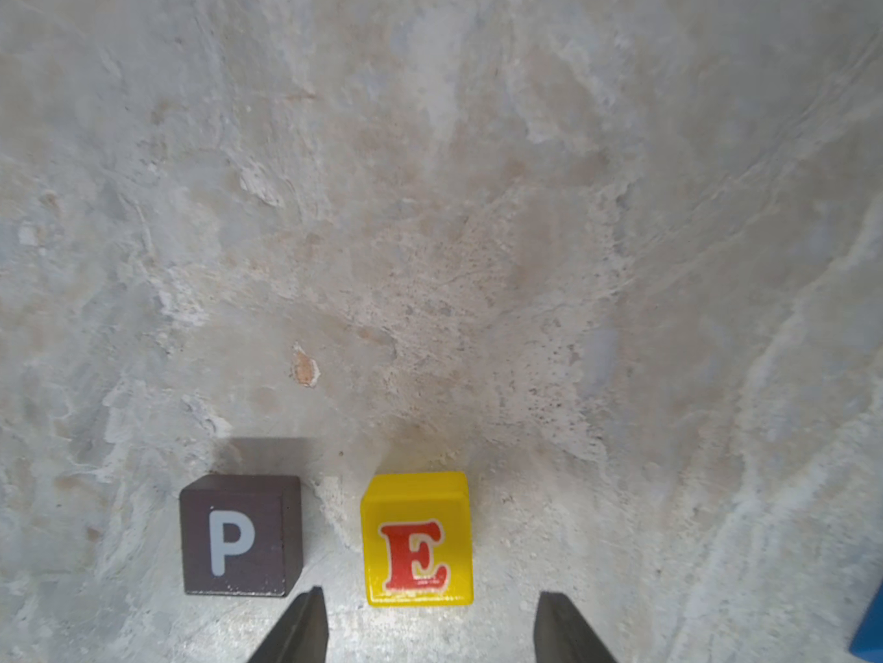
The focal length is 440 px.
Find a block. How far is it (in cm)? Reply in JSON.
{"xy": [416, 506], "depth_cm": 11.7}
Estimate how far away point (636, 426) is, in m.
0.13
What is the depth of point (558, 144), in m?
0.13
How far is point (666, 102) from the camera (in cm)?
12.4
